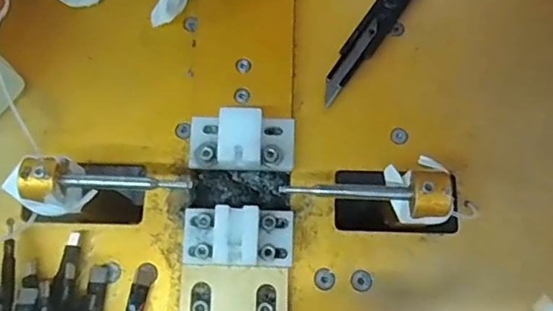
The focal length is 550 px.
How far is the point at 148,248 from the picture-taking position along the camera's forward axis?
0.27 m

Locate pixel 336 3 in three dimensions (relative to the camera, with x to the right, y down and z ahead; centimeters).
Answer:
(3.2, -8.0, 28.9)

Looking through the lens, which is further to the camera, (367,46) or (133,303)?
(367,46)

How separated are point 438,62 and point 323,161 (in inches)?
3.24

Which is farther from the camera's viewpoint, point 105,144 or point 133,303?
point 105,144

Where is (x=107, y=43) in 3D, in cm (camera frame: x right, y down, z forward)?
(-9.1, -6.0, 29.5)

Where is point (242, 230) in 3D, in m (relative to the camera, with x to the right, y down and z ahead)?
(-0.015, 0.034, 0.249)

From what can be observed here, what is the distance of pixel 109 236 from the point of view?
0.889 ft

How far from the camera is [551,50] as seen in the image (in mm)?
300

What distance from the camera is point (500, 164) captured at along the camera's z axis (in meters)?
0.28

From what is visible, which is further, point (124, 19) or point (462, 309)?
point (124, 19)

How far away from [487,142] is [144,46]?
18.6cm

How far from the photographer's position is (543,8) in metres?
0.30

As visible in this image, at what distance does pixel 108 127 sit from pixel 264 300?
0.12 metres

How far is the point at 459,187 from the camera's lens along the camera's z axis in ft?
0.91

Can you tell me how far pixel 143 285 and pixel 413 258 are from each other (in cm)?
12.9

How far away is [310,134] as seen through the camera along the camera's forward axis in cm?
28.2

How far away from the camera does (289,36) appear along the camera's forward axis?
0.933ft

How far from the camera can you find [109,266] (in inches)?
10.48

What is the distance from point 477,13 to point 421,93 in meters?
0.06

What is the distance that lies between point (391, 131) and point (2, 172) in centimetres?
20.0
